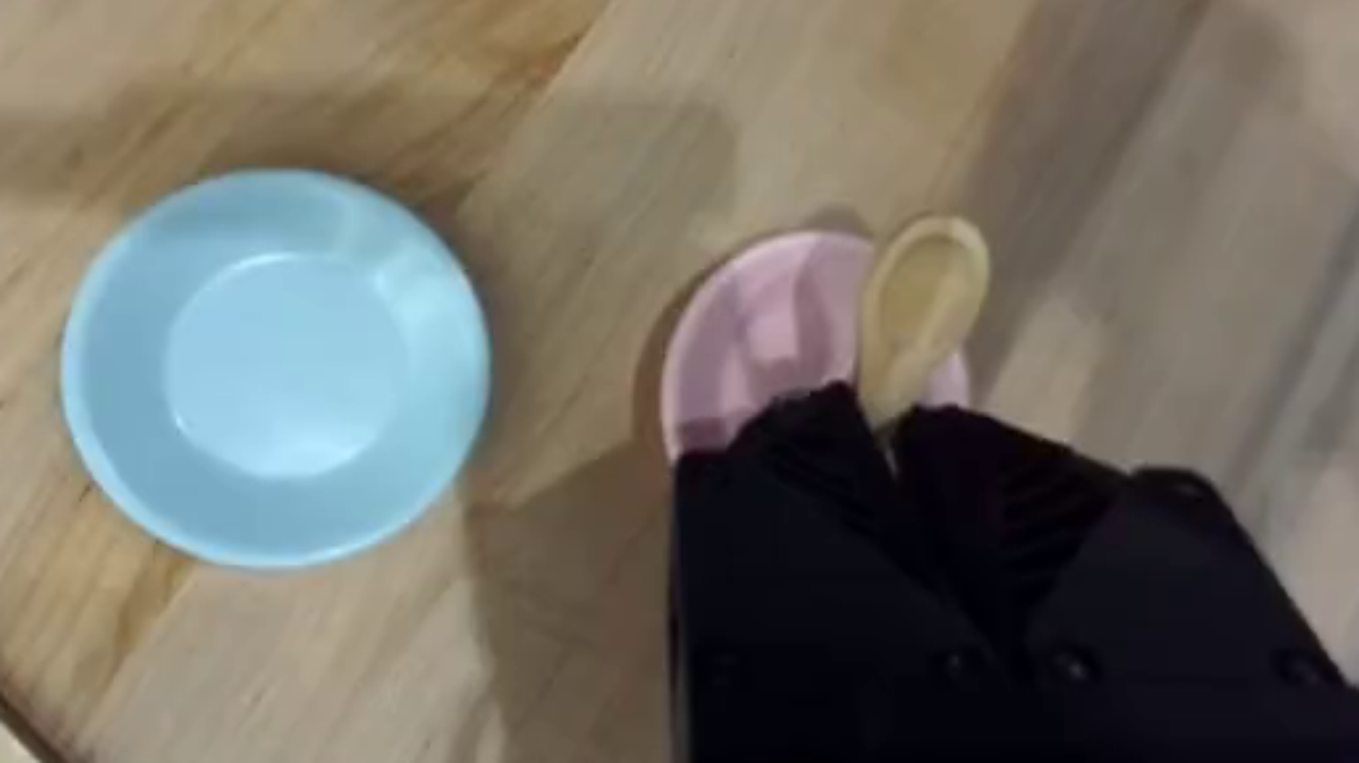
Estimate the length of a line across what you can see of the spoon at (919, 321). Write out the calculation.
True span ~ 2.3 cm
Opposite edges: (863, 294), (962, 343)
Apparent span = sqrt((962 - 863)**2 + (343 - 294)**2) = 110 px
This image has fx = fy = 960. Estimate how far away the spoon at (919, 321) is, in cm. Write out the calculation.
Distance = focal length * true span / apparent span = 960 * 2.3 / 110 = 20.1 cm
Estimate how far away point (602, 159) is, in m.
0.221
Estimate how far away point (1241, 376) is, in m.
0.278
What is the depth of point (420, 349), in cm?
20.0
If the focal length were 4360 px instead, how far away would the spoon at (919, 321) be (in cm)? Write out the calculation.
Distance = focal length * true span / apparent span = 4360 * 2.3 / 110 = 91.2 cm
